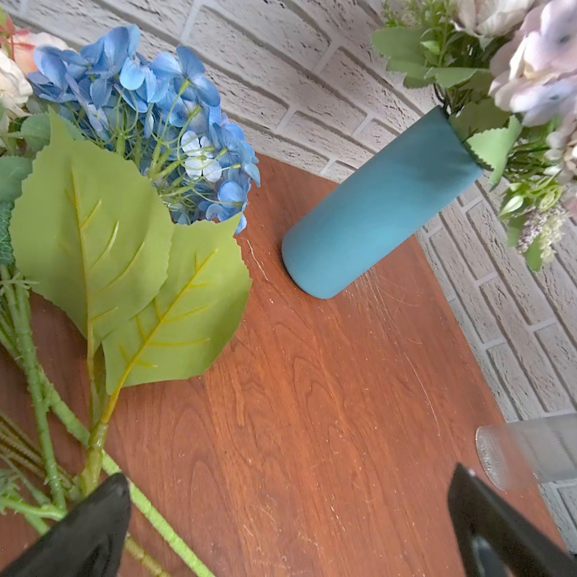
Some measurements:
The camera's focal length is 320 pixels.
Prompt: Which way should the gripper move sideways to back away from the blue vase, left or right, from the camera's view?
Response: left

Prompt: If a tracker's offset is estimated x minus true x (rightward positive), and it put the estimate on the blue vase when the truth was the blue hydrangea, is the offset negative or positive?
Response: positive

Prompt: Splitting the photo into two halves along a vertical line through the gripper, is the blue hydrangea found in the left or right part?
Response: left

